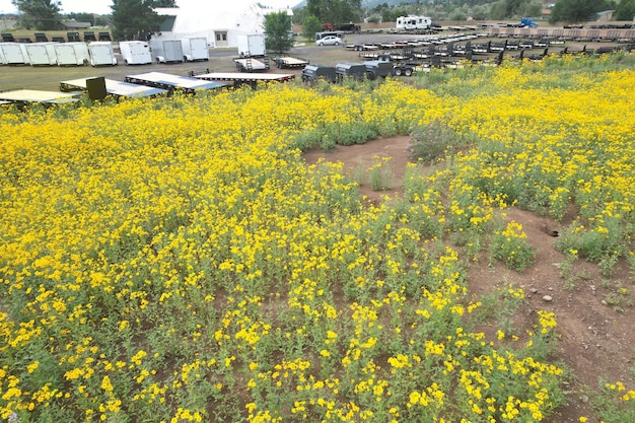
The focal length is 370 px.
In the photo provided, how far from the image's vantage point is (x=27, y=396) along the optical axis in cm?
468

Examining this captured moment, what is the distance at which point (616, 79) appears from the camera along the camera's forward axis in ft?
60.7

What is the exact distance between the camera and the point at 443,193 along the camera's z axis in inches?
362

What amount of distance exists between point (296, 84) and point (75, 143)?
14513 millimetres

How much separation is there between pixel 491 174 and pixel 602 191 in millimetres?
2405

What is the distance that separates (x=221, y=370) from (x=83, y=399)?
162 centimetres

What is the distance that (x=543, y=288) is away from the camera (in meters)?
6.18

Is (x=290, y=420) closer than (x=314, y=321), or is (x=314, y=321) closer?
(x=290, y=420)

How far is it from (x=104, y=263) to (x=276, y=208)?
3.52 meters

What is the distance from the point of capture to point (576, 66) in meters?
24.2

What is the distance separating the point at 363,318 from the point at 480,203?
4894 millimetres

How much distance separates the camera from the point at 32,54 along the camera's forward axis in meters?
36.7

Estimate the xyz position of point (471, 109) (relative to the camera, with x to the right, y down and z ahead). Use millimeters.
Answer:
(5762, -3841, 13781)

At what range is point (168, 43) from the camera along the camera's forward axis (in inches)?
1483

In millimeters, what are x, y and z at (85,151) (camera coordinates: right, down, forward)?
(-7296, -1884, 11570)

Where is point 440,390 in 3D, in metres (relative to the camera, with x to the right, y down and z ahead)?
(1.51, 2.19, 4.50)

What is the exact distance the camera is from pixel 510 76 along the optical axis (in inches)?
809

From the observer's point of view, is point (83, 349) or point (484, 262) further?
point (484, 262)

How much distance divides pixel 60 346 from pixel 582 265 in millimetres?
8723

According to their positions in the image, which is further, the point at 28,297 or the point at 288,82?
the point at 288,82

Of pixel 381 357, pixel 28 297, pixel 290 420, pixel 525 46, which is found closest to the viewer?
pixel 290 420

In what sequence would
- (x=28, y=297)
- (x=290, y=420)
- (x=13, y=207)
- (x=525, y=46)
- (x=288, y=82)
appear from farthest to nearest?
(x=525, y=46), (x=288, y=82), (x=13, y=207), (x=28, y=297), (x=290, y=420)

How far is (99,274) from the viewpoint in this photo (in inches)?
233
